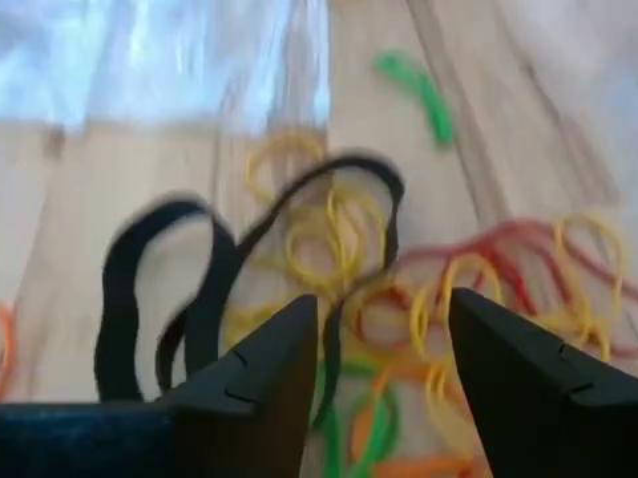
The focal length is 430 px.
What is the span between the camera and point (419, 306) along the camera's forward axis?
17.9 centimetres

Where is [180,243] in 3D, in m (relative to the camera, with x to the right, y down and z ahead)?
(-0.061, 0.002, 0.194)

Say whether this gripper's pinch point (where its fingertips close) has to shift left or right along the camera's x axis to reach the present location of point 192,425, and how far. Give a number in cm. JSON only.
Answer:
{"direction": "left", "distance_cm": 2.8}

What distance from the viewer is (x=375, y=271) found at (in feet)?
0.612

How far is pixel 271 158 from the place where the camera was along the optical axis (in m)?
0.223

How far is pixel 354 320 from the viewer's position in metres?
0.174

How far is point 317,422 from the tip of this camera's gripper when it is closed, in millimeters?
65

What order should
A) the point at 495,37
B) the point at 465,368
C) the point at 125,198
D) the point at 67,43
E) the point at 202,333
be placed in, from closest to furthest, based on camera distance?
1. the point at 465,368
2. the point at 202,333
3. the point at 125,198
4. the point at 67,43
5. the point at 495,37

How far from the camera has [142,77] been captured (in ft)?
0.817

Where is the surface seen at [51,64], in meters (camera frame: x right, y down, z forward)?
(-0.151, -0.099, 0.251)

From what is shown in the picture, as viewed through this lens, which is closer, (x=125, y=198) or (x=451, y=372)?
(x=451, y=372)

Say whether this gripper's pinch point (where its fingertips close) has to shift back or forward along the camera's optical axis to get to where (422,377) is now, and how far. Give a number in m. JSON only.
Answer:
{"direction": "forward", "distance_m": 0.055}

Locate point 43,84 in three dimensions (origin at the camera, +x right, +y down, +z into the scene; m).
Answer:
(-0.150, -0.085, 0.242)

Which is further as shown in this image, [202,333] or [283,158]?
[283,158]

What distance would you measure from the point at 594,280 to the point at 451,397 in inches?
3.71

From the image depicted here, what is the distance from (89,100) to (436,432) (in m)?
0.235

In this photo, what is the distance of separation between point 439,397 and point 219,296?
0.091m

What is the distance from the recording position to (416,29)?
0.951 ft

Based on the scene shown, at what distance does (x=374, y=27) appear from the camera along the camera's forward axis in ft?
0.947

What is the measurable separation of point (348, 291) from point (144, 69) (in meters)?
0.179

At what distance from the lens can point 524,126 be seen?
24.6 centimetres

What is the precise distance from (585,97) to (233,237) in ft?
0.770

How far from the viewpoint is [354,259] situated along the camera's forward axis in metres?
0.192

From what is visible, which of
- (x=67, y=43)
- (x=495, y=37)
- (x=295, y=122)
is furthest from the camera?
(x=495, y=37)

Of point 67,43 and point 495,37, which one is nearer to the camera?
point 67,43

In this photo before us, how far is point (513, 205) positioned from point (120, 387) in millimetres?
191

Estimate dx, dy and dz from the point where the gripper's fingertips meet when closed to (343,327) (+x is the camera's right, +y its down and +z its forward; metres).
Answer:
(-0.006, 0.017, 0.064)
